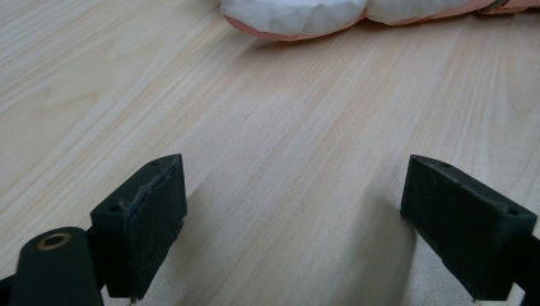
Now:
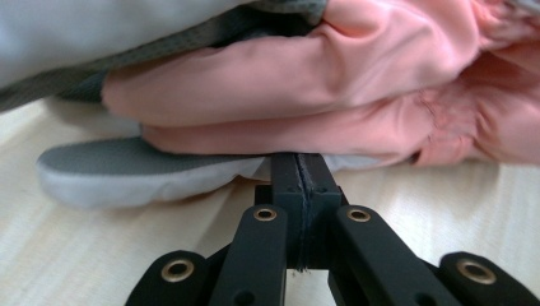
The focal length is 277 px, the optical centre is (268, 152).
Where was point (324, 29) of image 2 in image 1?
out of view
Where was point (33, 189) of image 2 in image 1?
[172, 28]
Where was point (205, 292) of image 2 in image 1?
on the gripper
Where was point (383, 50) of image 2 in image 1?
out of view
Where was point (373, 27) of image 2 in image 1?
out of view
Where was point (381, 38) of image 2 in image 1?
out of view
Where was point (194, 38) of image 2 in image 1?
out of view
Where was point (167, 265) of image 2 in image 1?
on the gripper
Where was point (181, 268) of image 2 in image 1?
on the gripper
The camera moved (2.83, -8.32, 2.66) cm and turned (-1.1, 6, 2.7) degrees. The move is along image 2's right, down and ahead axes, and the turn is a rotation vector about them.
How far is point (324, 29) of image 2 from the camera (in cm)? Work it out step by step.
In image 1: out of view, so can't triangulate
Depth ~ 7.3 cm
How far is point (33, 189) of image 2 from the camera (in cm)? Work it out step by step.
In image 1: (172, 28)
Lens distortion: small
Without the rotation = (172, 28) rotated by (1.1, -6, -2.7) degrees = (131, 21)
Disparity in y = 21 - 189 = -168 px
Pixels from centre = 21 - 152 = -131 px
Depth = (focal length * move down - pixels from centre * move ahead) / disparity = (277 * (-8.32) - (-131) * 2.66) / (-168) = (-2304.64 - (-348.46)) / (-168) = -1956.18 / (-168) = 11.6 cm
